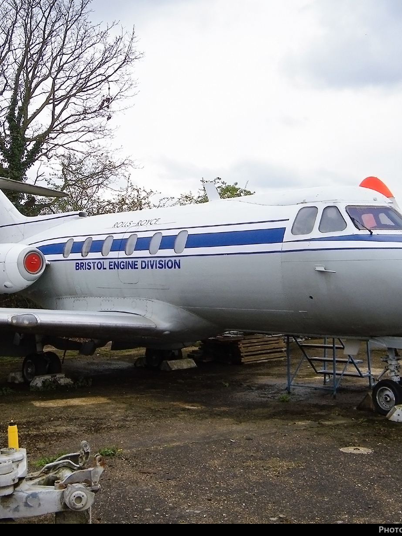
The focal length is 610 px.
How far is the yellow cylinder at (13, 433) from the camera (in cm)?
437.9
